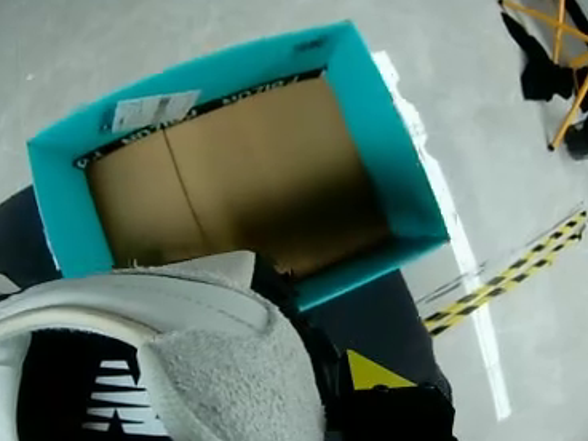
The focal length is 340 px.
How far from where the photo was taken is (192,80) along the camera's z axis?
356mm

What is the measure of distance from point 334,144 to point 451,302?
1.130 meters

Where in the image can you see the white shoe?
[47, 368]

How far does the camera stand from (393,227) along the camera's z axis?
468 mm

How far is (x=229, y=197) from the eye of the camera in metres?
0.463

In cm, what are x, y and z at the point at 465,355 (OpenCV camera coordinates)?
(77.6, 61.5, 130.9)

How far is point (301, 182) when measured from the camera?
476mm

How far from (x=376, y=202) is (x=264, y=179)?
0.165 metres

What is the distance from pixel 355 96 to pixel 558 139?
5.479ft

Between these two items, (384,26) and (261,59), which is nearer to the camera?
(261,59)

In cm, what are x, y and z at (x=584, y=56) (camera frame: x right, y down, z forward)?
(179.2, -107.4, 134.5)

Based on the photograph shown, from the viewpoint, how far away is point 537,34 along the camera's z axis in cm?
148.3

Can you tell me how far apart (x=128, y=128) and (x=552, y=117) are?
203.5 centimetres

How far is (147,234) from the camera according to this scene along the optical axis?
445 millimetres

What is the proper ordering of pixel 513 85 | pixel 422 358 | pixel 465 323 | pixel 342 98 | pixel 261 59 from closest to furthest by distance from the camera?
pixel 261 59 < pixel 342 98 < pixel 422 358 < pixel 465 323 < pixel 513 85

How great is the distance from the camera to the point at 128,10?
46.47 inches

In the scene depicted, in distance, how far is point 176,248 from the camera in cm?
45.0

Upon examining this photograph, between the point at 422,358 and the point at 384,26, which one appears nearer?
the point at 422,358

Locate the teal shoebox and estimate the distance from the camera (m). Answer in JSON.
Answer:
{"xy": [59, 186], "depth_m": 0.343}
